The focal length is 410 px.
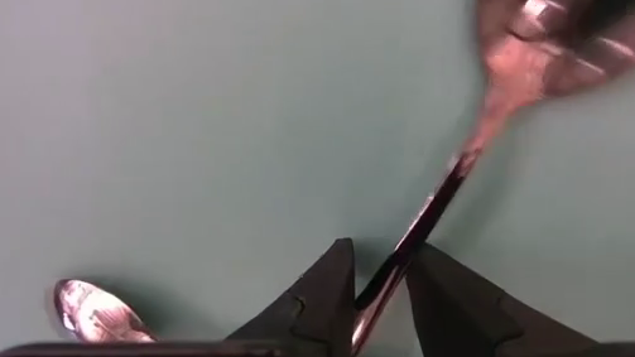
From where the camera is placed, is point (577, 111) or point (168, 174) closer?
point (577, 111)

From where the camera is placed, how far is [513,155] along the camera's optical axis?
0.274 ft

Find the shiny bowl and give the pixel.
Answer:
[583,18]

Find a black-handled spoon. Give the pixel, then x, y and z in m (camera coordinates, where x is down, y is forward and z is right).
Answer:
(533,43), at (-0.026, 0.075, 0.041)

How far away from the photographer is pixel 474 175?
0.284 feet

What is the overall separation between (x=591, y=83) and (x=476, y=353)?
55 millimetres

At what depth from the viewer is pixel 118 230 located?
10.7cm

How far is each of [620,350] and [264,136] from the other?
0.075 m

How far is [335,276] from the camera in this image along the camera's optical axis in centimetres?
8.0

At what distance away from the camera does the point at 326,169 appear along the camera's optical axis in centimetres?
9.2

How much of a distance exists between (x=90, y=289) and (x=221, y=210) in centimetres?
4.5

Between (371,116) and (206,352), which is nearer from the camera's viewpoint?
(206,352)

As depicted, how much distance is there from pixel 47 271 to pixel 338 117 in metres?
0.091

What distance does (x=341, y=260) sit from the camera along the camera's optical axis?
0.089 metres

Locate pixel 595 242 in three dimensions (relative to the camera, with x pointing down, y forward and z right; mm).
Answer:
(14, 86, 62)

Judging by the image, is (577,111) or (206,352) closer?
(206,352)

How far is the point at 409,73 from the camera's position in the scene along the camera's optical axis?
0.271ft

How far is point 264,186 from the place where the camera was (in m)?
0.097

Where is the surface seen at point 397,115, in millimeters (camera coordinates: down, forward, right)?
(-13, 86, 17)
